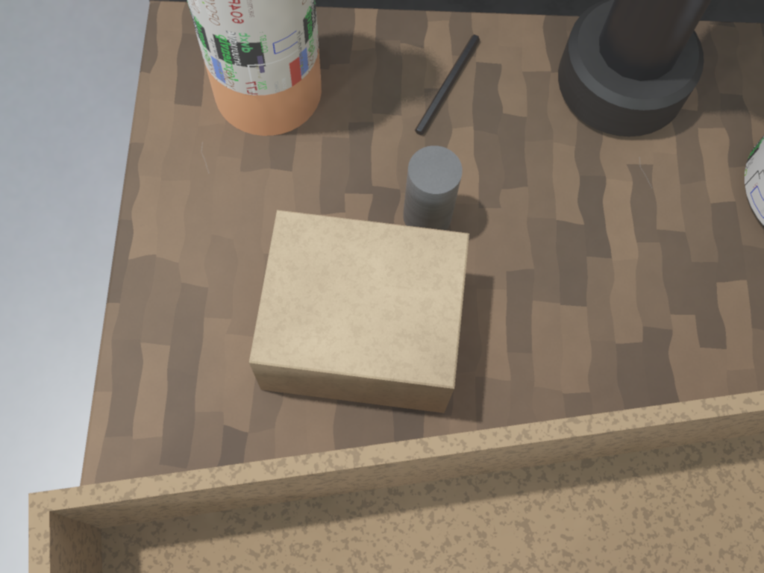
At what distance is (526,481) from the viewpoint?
414 millimetres

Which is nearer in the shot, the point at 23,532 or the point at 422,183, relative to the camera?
the point at 422,183

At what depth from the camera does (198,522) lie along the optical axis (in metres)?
0.404

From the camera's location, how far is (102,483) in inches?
13.34

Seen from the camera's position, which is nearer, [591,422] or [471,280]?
[591,422]

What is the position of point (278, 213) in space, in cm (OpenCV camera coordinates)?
(-4.8, -3.4, 40.8)

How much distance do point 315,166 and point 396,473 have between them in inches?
7.14

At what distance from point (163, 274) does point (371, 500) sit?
156 mm

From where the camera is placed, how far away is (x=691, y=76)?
45.9 cm

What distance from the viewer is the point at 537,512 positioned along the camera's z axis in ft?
1.343

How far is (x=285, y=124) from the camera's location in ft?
1.553

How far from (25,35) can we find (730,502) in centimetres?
145.6

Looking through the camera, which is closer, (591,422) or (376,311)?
(591,422)

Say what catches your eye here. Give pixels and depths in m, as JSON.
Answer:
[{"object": "cylinder", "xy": [432, 188], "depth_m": 0.414}, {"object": "box", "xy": [360, 311], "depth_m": 0.392}]

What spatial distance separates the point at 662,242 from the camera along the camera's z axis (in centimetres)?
46.3

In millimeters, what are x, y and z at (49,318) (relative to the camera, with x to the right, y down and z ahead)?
(-508, 50, 1337)

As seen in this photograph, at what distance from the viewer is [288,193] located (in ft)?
1.535

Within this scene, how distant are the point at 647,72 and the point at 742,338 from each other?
0.145m
